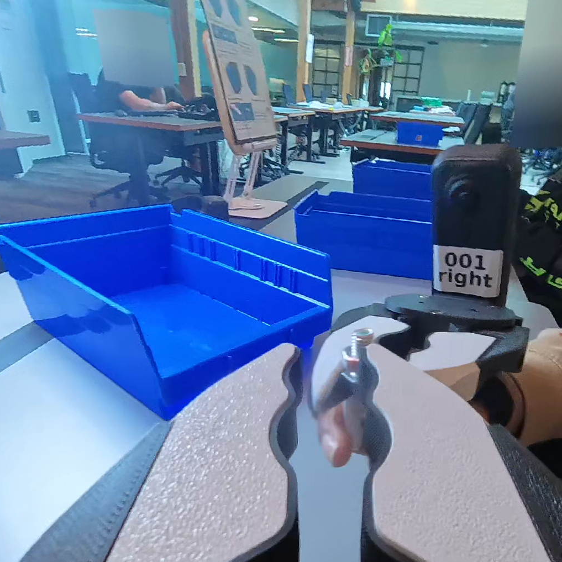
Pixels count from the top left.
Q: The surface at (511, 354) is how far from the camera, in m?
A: 0.180m
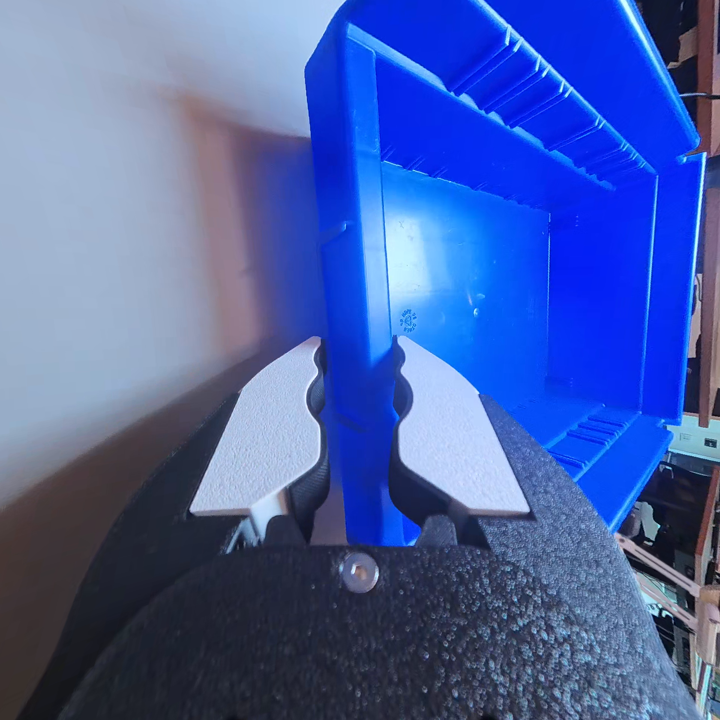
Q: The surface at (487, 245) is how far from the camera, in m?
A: 0.237m
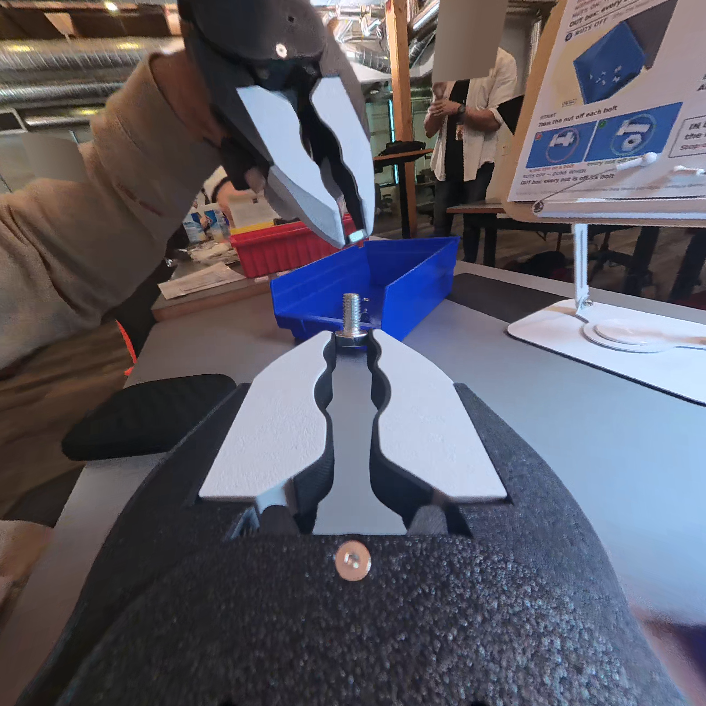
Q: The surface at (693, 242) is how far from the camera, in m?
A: 1.367m
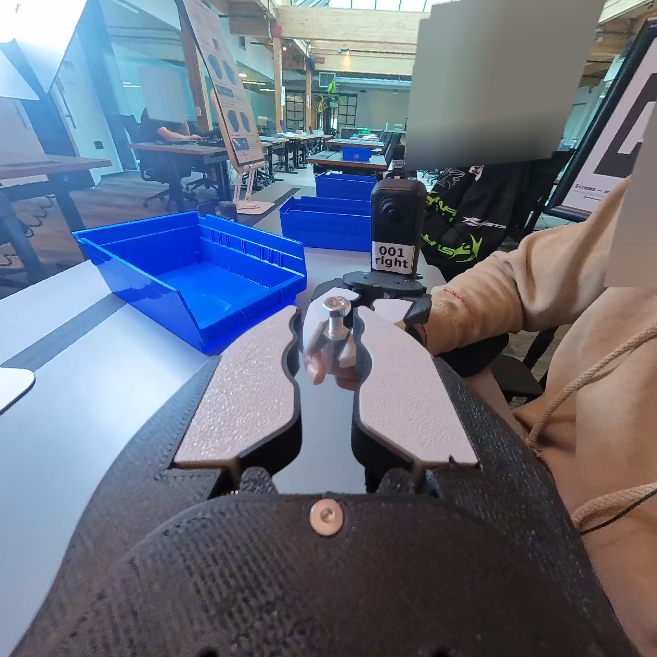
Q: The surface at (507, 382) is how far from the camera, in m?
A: 0.461m
